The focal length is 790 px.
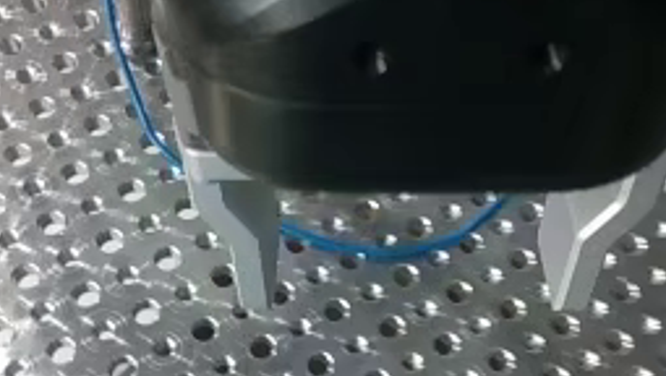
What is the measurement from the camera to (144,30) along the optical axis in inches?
11.67

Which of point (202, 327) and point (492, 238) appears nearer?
point (202, 327)

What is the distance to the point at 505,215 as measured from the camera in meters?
0.295

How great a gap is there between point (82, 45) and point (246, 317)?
119mm

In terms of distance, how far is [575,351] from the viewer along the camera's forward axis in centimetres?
27.6

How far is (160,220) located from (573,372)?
0.154 metres

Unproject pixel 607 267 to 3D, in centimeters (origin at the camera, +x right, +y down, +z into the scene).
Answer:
(10.2, 3.0, 29.3)

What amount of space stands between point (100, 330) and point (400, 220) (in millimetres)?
111

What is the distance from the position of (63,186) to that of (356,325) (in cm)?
11.2

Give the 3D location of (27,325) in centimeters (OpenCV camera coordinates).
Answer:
(-9.8, 4.4, 25.6)

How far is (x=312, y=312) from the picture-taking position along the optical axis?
0.270 metres

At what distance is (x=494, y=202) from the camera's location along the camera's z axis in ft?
0.970

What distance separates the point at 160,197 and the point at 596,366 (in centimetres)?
16.5

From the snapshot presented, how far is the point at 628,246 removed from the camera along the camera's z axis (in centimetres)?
29.8

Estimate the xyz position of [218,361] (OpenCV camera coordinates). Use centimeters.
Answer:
(-3.8, 5.7, 25.9)

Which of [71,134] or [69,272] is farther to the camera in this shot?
[71,134]

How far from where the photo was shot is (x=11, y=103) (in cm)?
28.8

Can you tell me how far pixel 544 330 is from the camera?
278 mm

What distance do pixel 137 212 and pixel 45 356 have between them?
2.22 inches

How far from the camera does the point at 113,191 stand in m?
0.279

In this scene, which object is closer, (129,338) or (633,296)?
(129,338)
